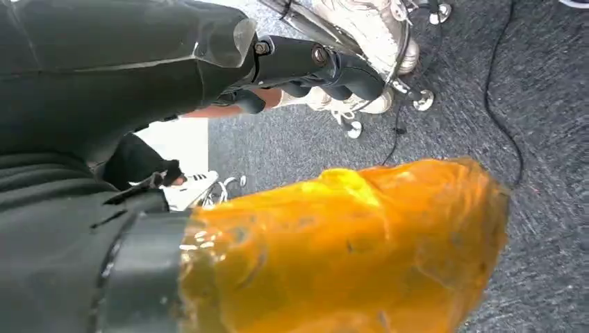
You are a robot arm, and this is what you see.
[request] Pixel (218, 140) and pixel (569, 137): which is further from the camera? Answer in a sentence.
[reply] My answer is pixel (218, 140).
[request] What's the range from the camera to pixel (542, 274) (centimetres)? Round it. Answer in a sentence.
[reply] The depth is 41 centimeters.
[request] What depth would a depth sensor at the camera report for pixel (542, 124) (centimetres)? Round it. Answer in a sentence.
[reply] I'd estimate 44 centimeters.
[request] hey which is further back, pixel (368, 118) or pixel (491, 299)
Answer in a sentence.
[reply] Pixel (368, 118) is further.
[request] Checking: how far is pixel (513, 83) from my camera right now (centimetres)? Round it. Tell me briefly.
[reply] 48 centimeters.
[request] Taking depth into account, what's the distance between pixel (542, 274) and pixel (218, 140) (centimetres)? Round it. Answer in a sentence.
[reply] It comes to 114 centimeters.
